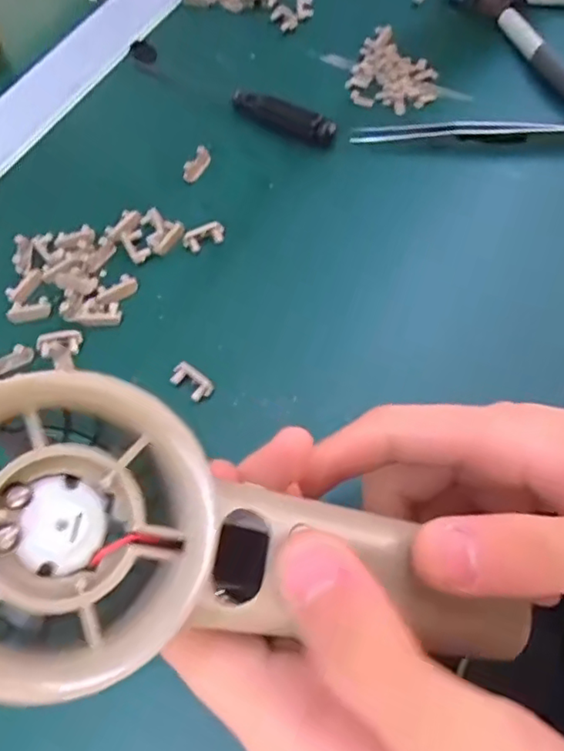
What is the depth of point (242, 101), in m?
0.32
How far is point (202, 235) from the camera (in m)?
0.28
